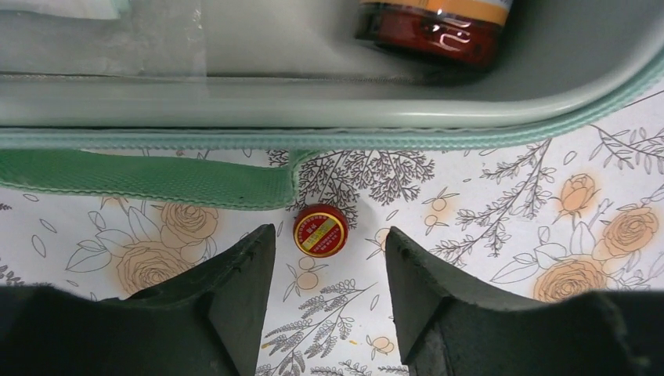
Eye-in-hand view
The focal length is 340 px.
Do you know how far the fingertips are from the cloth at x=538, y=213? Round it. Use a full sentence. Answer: The gap between the jaw tips and the cloth at x=538, y=213 is about 4 inches.
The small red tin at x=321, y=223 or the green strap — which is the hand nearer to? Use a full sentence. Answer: The fingertips lie closer to one of the small red tin and the green strap: the small red tin.
